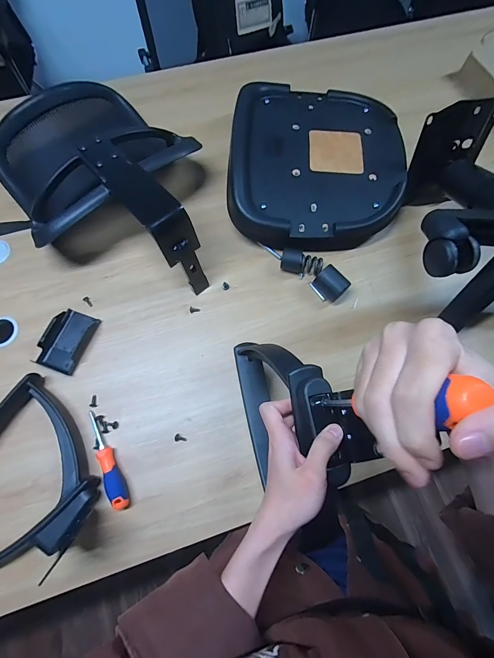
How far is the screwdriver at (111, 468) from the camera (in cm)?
56.8
